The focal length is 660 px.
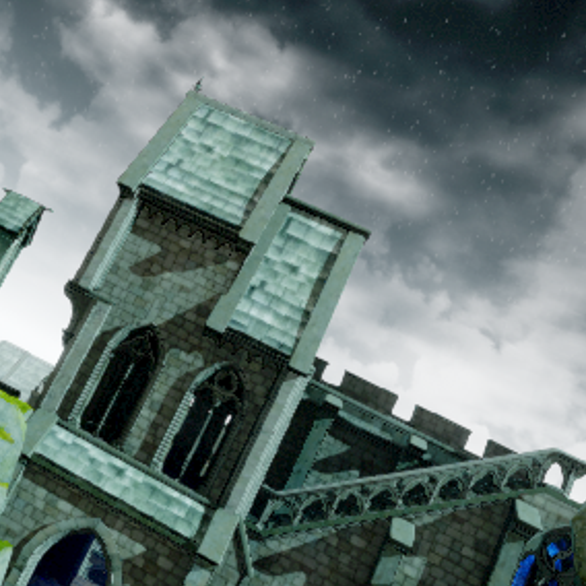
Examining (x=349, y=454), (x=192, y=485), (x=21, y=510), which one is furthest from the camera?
(x=192, y=485)

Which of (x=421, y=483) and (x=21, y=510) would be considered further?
(x=421, y=483)

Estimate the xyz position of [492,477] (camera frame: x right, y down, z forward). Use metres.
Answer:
(6.14, 5.95, 23.41)

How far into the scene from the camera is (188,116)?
1020 inches

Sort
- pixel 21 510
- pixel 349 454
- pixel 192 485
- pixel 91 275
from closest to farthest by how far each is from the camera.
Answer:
1. pixel 21 510
2. pixel 91 275
3. pixel 349 454
4. pixel 192 485

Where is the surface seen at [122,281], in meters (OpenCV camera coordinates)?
(-6.19, -0.42, 22.93)

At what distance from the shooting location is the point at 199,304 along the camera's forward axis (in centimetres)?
2304

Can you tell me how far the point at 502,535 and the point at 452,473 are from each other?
2.26 m

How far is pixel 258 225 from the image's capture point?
23.4 m

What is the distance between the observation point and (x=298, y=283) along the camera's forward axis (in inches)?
965

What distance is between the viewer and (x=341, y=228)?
2647 cm

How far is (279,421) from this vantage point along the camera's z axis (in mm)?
22176

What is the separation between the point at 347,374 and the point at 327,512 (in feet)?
27.1

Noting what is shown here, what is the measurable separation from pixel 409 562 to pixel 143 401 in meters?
9.93

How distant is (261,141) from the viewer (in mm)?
26222

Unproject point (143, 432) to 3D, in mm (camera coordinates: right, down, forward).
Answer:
(-5154, 4685, 21886)

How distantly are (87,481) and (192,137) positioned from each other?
44.1ft

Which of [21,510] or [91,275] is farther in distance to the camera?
[91,275]

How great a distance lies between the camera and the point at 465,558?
22779 millimetres

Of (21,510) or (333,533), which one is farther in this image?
(333,533)

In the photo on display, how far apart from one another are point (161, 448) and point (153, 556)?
130 inches

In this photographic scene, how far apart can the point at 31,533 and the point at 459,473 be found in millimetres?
13965

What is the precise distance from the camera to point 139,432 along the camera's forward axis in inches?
861
